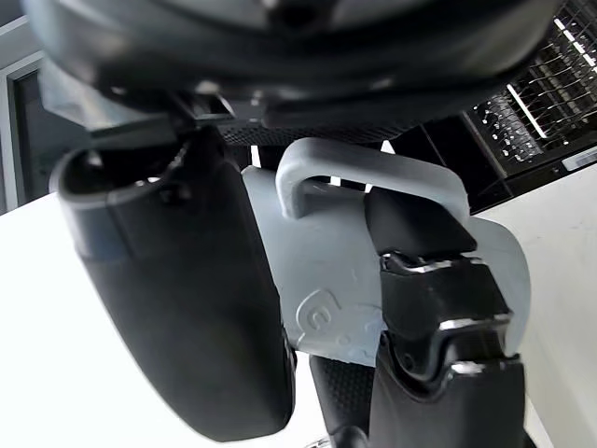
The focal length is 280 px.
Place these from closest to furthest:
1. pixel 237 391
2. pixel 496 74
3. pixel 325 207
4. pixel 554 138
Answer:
pixel 496 74 < pixel 237 391 < pixel 325 207 < pixel 554 138

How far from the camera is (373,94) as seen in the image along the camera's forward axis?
50mm

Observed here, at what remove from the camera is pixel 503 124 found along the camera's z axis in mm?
343

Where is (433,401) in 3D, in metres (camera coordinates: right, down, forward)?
(0.029, 0.038, 0.063)

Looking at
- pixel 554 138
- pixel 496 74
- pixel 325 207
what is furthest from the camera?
pixel 554 138

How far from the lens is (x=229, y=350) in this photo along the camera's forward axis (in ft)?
0.221

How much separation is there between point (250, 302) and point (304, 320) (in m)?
0.035

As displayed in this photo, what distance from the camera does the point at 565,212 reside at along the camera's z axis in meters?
0.296

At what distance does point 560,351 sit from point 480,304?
30.5 centimetres

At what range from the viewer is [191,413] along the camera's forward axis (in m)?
0.074

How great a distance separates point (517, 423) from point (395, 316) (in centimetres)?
3.2

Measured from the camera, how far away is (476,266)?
0.215 ft

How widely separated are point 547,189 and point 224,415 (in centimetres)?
37.7

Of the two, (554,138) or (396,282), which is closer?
(396,282)

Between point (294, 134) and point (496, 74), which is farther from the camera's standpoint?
point (294, 134)

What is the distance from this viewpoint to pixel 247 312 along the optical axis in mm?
65

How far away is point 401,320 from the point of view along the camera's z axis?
0.073 meters

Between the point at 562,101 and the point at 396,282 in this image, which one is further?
the point at 562,101

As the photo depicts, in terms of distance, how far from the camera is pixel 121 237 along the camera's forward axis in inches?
1.91

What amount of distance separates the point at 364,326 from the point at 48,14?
10.4 cm

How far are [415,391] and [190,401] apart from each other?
56mm

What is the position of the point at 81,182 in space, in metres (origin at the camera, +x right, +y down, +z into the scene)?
(-0.037, -0.008, 0.048)

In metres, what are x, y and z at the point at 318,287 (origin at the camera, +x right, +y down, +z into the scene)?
(0.005, 0.019, 0.093)
